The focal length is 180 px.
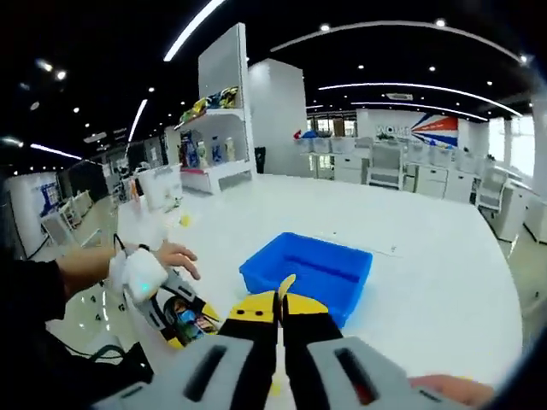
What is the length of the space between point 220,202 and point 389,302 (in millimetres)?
889

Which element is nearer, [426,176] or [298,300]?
[298,300]

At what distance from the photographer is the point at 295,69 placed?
2.935 meters

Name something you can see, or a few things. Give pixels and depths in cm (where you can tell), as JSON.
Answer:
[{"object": "chip", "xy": [286, 286]}, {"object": "can", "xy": [184, 313], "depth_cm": 23.2}, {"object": "box", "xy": [308, 272], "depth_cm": 41.0}]

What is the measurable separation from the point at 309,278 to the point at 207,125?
1410 millimetres

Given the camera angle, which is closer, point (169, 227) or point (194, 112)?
point (169, 227)

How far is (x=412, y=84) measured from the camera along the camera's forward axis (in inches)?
117.82

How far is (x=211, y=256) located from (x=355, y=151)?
261.6cm

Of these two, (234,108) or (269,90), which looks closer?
(234,108)

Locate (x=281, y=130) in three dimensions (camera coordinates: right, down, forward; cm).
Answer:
(-1.4, -129.9, 291.2)

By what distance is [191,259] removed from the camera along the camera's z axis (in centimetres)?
31.9

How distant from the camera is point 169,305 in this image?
0.246m

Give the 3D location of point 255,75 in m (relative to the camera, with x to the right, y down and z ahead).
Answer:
(-0.472, -2.324, 2.578)

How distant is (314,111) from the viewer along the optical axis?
5.828 m

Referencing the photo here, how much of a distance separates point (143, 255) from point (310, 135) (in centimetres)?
283.5

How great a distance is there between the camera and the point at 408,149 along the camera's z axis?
5.737 feet

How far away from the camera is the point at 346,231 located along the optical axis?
569mm

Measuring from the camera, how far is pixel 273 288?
11.23 inches
